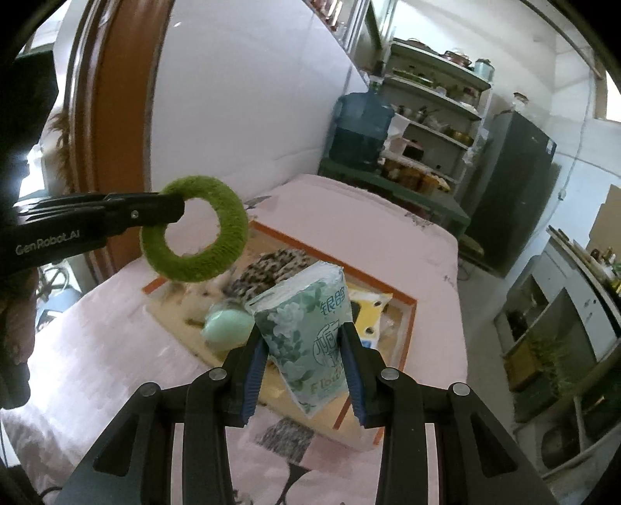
Compare the depth of the tray located at 404,299 and the yellow packet located at 369,311; which is closer to the camera? Answer: yellow packet
What's the depth of the mint green ball located at 225,326 in this frame, in cm? Leave out the unit. Answer: 21.5
Tell me the distance from the viewpoint to the green floral tissue pack located at 307,330. I need it in cm. Leave out the unit. Answer: 10.6
How far away does the spot at pixel 423,347 sit from the point where this was shot, in cm? Leave out the unit. Answer: 30.4
how far between the green floral tissue pack located at 307,330 and the yellow packet located at 369,311
I need it in cm. Leave out the unit. Answer: 15.7
I want to know how far the spot at pixel 415,343 is from the camera. I need it in cm. Leave out the unit. Answer: 30.6
